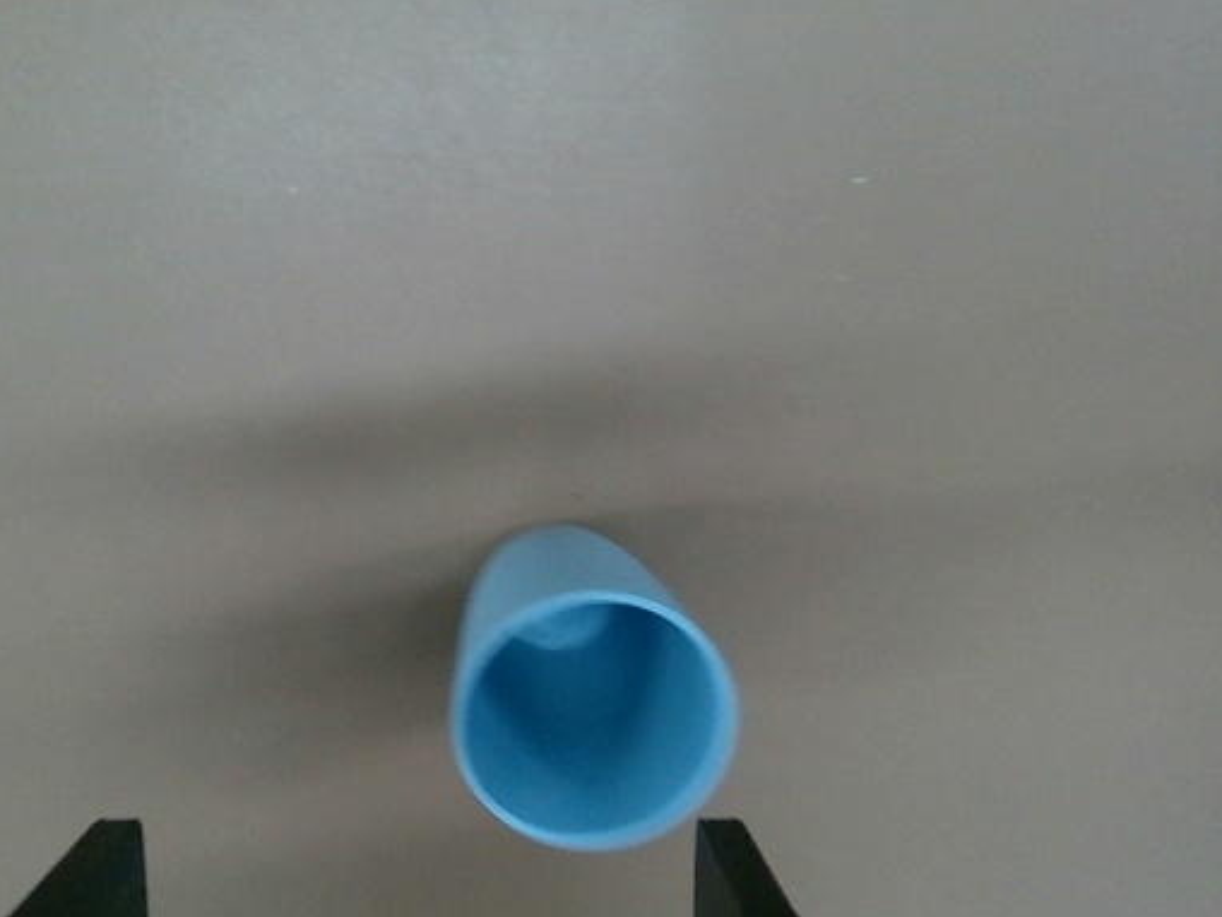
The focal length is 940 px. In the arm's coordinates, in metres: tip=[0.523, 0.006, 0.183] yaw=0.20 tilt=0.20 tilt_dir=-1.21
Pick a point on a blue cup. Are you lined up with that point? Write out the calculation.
Blue cup: at (595, 699)
Where the gripper would land: (435, 517)
Offset right in the picture ≈ 0.056 m
Offset up in the picture ≈ -0.064 m
Picture right, in the arm's axes = (cos(yaw), sin(yaw)) = (cos(0.20), sin(0.20)) = (0.980, 0.199)
Picture up, in the arm's axes = (-sin(yaw), cos(yaw)) = (-0.199, 0.980)
Move = offset right × picture right + offset up × picture up = 0.056 × (0.980, 0.199) + (-0.064) × (-0.199, 0.980) = (0.068, -0.052) m
Target = tip + move = (0.523, 0.006) + (0.068, -0.052) = (0.591, -0.046) m
Length of the move = √(0.068² + (-0.052)²) = 0.086 m
Lined up (within 0.02 m)? 0.086 ≥ 0.02, so no
